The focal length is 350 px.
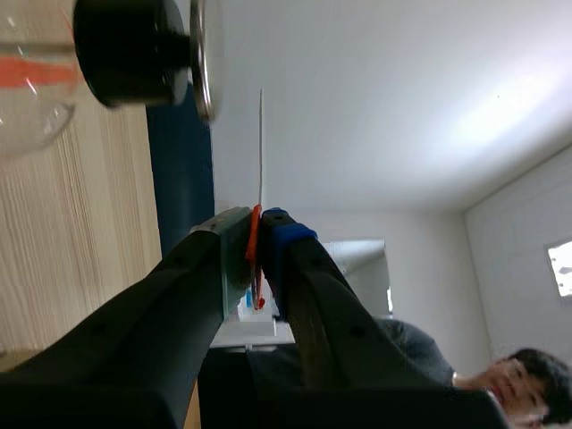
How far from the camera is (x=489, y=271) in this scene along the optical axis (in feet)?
8.279

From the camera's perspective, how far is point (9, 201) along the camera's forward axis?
0.746 ft

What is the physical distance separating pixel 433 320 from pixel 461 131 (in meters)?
1.511

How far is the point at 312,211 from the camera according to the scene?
279.6 centimetres

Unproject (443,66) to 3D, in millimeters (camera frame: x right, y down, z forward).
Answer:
(577, -553, 1310)

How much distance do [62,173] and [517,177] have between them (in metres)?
2.537

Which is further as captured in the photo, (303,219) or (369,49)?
(303,219)

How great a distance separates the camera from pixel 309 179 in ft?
7.395

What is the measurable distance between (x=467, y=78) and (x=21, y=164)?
1523mm

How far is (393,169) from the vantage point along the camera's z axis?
2139mm

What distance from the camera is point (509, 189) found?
2292 millimetres

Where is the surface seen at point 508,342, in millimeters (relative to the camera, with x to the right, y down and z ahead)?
(1457, 876, 2318)

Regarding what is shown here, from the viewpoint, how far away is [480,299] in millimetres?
2643

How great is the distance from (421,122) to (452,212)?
1.443 m

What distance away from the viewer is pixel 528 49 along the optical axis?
1232 mm

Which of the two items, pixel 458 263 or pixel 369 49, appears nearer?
pixel 369 49

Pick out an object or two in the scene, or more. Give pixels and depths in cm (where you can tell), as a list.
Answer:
- person [509,375]
- metal cap [204,54]: 10.4 cm

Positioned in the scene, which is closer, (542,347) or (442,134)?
(442,134)
